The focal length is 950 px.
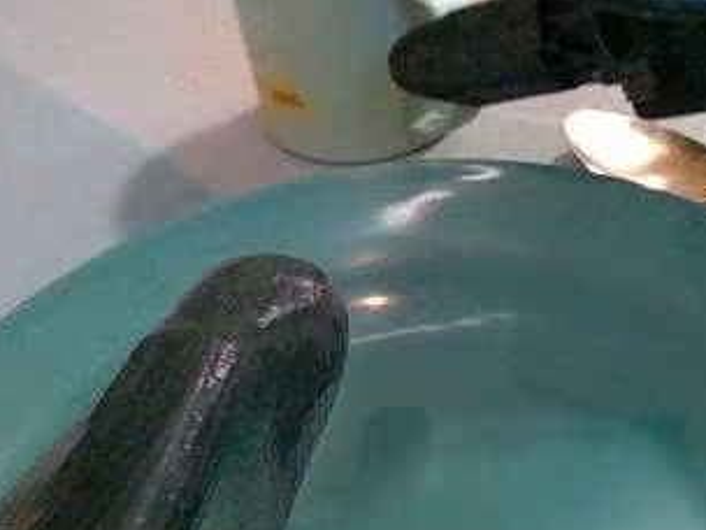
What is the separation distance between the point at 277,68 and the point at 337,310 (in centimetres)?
22.1

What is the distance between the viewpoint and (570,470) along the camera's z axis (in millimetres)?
205

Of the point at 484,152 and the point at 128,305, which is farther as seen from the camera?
the point at 484,152

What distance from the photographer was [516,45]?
0.804 feet

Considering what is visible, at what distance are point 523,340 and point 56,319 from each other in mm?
115

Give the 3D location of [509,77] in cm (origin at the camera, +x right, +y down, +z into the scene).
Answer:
(4.3, -5.1, 25.5)

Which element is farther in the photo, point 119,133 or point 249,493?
point 119,133

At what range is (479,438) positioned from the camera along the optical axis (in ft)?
0.709

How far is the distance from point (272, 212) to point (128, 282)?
1.66 inches

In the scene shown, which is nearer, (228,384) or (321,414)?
(228,384)

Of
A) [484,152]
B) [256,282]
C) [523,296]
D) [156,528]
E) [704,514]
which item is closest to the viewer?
[156,528]

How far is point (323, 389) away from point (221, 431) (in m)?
0.030

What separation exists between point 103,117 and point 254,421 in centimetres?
31.7

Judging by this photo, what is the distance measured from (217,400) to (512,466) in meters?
0.148

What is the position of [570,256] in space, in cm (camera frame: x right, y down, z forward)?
(5.6, -0.2, 24.1)

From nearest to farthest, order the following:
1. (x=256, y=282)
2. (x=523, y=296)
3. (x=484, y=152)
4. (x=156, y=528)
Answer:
(x=156, y=528) → (x=256, y=282) → (x=523, y=296) → (x=484, y=152)

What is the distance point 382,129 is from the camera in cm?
31.4

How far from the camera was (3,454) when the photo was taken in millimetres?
221

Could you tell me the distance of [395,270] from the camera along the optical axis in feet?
0.841

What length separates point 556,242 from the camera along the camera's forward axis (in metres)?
0.244

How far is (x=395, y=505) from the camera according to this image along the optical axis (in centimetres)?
20.6

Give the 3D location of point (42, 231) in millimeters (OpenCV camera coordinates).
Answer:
(-100, -11, 323)

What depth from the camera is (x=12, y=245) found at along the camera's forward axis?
320 millimetres
